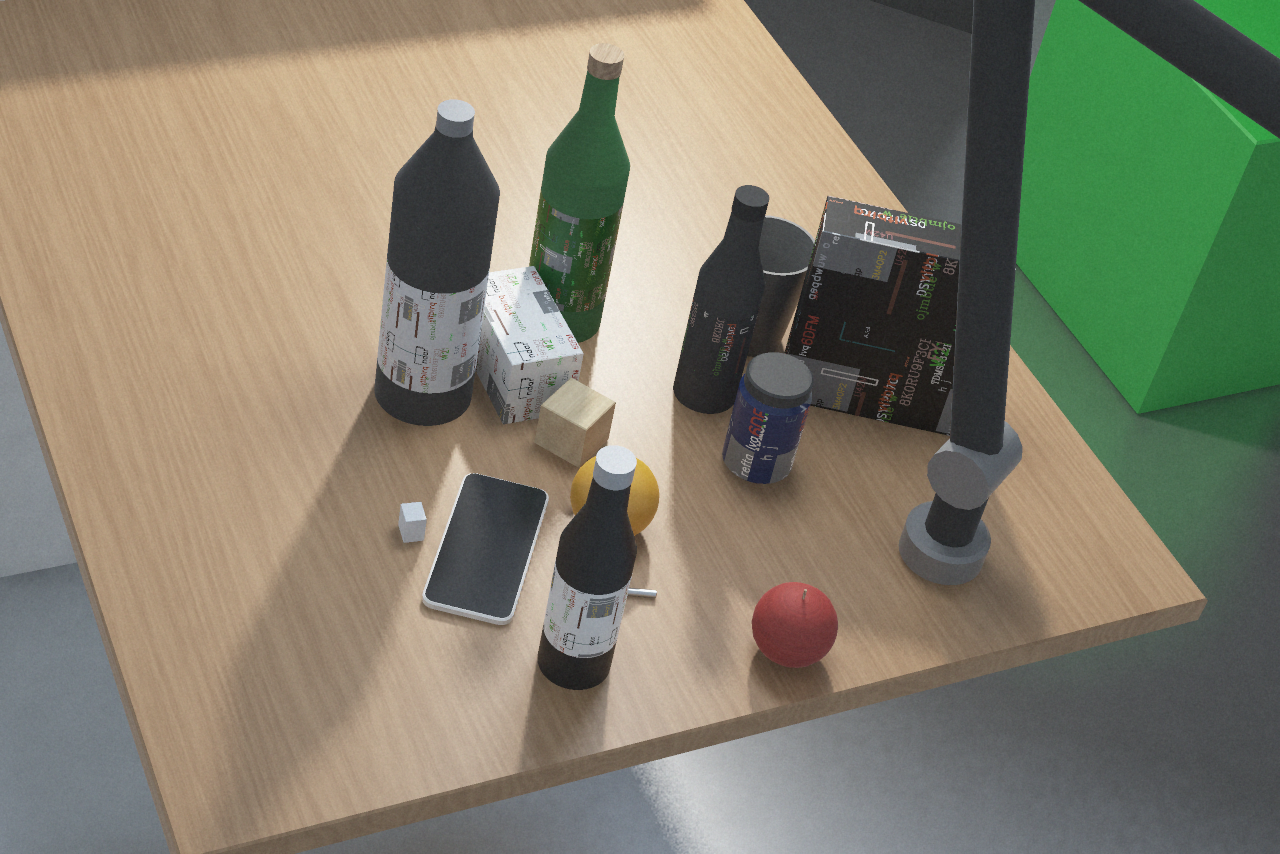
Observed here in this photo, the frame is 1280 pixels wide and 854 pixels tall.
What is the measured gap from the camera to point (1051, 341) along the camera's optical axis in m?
3.55

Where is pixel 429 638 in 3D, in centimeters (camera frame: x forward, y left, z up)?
(169.5, 17.0, -17.0)

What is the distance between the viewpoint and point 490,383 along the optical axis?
74.77 inches

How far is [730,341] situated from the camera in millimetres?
1880

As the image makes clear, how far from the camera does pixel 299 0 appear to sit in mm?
2322

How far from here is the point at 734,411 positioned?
6.082ft

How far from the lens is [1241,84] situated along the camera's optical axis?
1.45 metres

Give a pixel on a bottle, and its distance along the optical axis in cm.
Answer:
(583, 199), 186.2 cm

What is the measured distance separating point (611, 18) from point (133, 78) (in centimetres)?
54.9

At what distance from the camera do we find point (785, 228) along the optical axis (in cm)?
198.7

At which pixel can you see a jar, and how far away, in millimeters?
[768,418], 1822 millimeters

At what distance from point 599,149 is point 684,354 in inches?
8.13

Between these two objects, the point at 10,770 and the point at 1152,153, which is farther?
the point at 1152,153

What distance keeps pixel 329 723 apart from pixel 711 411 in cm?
50.4

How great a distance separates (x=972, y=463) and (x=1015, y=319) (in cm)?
189.4

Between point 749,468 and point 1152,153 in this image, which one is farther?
point 1152,153

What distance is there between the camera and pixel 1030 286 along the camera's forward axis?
143.82 inches

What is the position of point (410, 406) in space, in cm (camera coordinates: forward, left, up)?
(185.5, 20.2, 1.8)

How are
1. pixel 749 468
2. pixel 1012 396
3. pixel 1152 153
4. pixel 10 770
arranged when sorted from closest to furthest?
pixel 749 468
pixel 1012 396
pixel 10 770
pixel 1152 153
